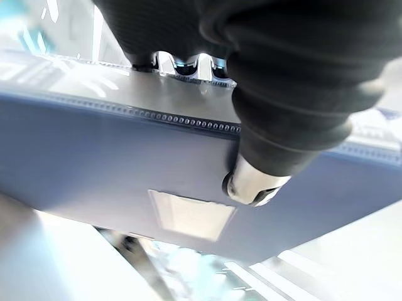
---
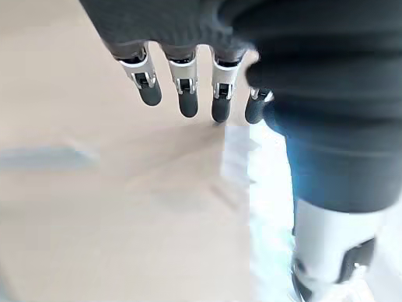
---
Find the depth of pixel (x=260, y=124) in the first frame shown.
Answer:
6.5 centimeters
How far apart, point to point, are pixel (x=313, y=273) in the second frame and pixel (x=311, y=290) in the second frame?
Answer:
2.5 centimeters
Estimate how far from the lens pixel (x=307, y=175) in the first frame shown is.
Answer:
10.5 centimeters
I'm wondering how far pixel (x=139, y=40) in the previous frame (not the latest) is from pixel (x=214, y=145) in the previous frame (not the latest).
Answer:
5.6 centimeters
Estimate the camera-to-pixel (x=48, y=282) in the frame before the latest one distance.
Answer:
19.8 centimeters
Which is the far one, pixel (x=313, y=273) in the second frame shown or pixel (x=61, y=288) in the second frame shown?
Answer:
pixel (x=61, y=288) in the second frame shown
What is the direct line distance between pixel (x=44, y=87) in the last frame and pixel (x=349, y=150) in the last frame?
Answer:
66.1 centimeters
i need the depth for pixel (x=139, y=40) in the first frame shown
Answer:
8.2 centimeters
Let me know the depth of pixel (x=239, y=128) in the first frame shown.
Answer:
9.4 centimeters
